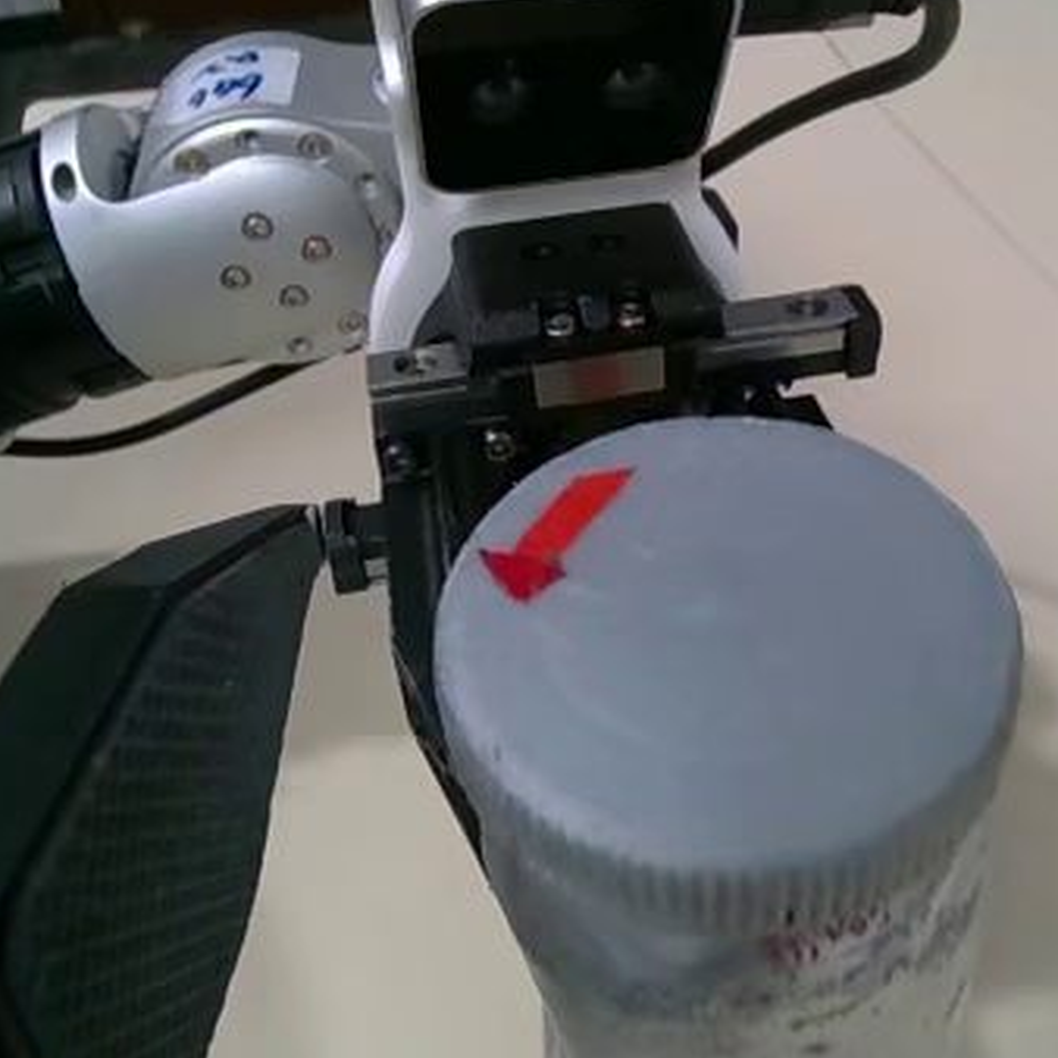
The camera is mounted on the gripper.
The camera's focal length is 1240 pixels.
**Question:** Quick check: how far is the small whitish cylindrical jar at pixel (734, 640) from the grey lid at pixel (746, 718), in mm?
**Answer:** They're about 7 millimeters apart.

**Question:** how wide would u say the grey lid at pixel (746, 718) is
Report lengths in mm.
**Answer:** About 45 millimeters across.

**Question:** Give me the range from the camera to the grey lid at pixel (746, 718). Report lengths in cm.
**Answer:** I'd estimate 9.0 centimeters.

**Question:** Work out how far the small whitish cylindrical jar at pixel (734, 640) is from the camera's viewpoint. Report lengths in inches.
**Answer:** Its depth is about 3.7 inches.

